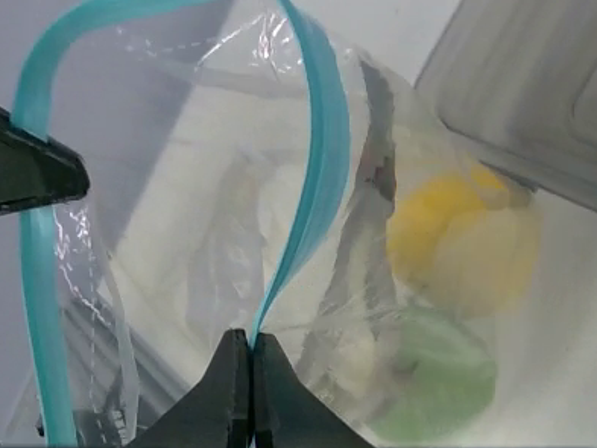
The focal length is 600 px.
* **deeper object, point column 515, row 14 vs point column 404, row 20:** point column 404, row 20
* **depth to point column 239, row 413 (cm):** 9.0
* **distant one of point column 143, row 257, point column 585, row 63:** point column 143, row 257
